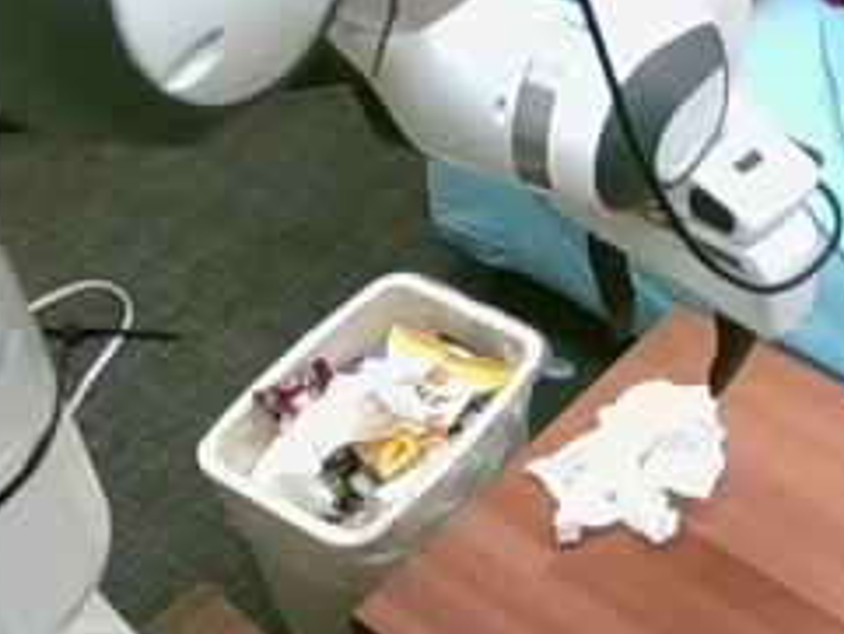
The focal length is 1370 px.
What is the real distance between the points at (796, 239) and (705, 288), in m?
0.076
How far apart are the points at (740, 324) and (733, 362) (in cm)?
4.4
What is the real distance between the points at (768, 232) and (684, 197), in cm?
5.2
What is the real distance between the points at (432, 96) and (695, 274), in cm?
22.5
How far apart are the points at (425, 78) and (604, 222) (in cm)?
22.5
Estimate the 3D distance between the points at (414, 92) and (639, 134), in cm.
12.0
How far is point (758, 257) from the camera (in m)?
0.776
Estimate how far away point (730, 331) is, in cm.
86.3
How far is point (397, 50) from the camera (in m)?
0.667
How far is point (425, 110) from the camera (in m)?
0.698
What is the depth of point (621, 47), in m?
0.658
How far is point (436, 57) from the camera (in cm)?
68.7
